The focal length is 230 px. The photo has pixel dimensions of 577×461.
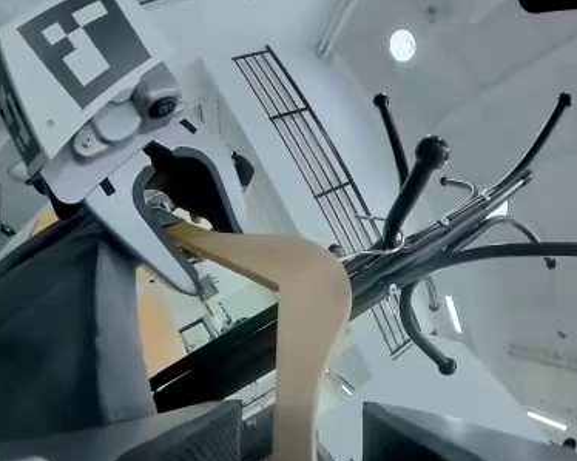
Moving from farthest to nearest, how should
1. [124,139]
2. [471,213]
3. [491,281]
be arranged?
[491,281] > [471,213] > [124,139]

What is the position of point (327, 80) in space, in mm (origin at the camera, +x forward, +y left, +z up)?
(4490, -735, 3032)

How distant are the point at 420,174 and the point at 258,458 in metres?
3.038

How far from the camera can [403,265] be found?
0.678 feet

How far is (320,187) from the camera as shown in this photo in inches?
166.24

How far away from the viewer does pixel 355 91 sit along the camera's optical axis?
456.5 cm

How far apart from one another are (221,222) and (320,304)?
109 mm

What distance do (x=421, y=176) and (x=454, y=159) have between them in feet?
16.404

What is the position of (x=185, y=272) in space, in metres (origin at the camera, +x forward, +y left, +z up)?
(0.144, 0.067, -0.025)

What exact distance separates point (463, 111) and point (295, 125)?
2979 mm

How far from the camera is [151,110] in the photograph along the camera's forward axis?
0.430 ft

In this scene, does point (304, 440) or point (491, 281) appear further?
point (491, 281)

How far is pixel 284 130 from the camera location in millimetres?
4347

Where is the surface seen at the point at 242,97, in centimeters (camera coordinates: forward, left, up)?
(433.7, 85.6, 253.5)

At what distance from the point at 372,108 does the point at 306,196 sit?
2420 millimetres

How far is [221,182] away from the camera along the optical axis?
18.5 centimetres

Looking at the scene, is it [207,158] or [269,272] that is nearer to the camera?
[269,272]

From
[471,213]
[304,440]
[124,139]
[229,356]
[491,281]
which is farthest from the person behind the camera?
[491,281]

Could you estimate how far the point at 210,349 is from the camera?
174 millimetres

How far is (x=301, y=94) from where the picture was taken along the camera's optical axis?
437.1 centimetres

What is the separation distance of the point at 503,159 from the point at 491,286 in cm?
239.4

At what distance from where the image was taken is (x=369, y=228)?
4.108 m

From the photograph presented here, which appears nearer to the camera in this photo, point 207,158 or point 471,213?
point 207,158
